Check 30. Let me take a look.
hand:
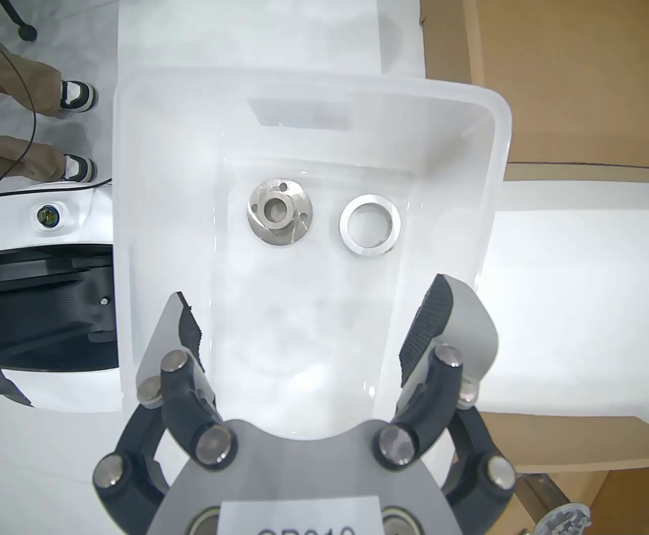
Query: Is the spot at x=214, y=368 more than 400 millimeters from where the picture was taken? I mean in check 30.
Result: no
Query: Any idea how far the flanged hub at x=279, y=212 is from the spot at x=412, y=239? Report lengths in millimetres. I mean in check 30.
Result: about 121 millimeters
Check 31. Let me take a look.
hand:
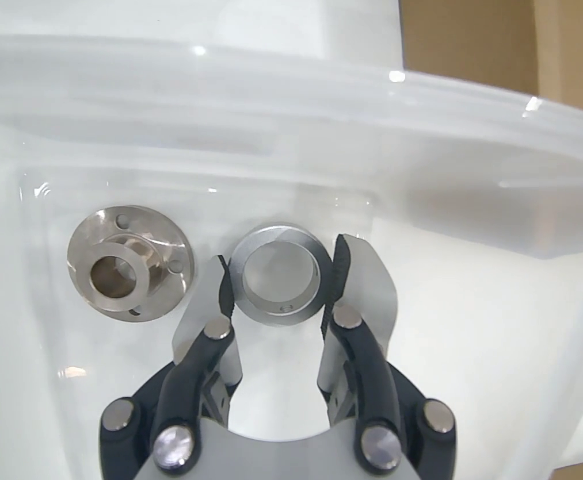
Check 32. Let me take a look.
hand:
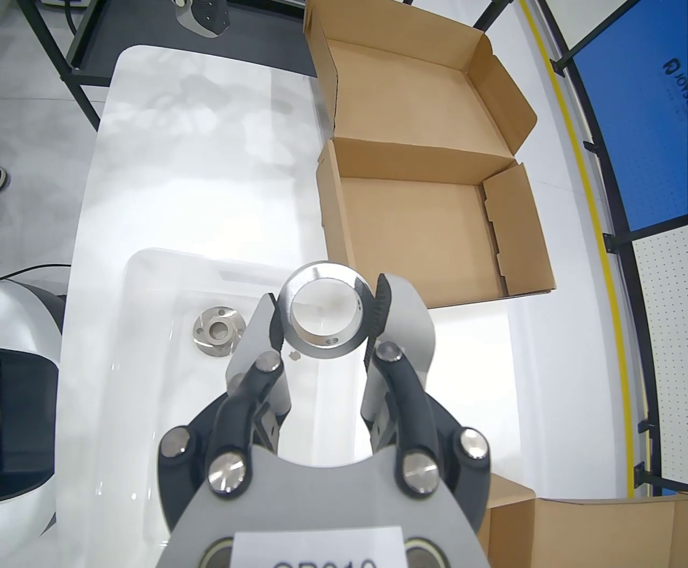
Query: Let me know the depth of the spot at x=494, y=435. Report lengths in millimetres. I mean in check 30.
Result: about 202 millimeters
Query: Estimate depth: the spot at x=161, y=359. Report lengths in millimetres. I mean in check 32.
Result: about 271 millimeters
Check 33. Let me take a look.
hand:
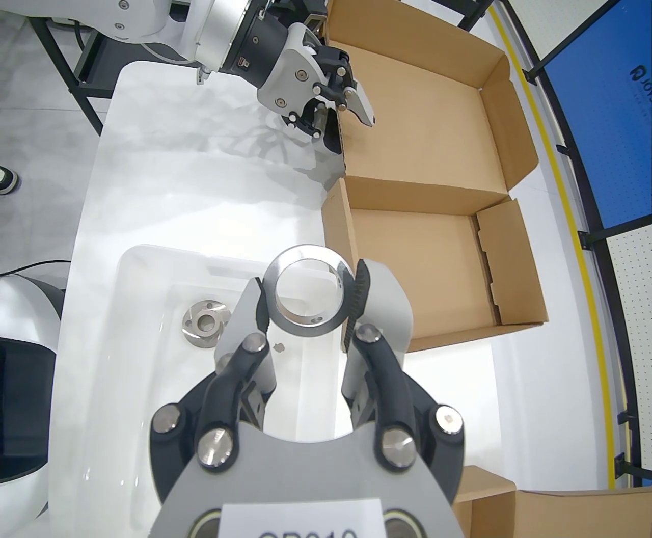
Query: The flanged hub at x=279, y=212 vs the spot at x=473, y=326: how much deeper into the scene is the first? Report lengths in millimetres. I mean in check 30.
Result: about 132 millimeters
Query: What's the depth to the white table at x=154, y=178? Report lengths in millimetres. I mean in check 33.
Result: about 313 millimeters
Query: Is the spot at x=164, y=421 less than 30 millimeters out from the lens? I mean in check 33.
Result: no
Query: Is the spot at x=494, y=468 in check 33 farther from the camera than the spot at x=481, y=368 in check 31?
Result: yes
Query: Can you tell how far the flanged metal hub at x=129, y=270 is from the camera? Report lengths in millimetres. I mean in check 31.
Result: about 128 millimeters
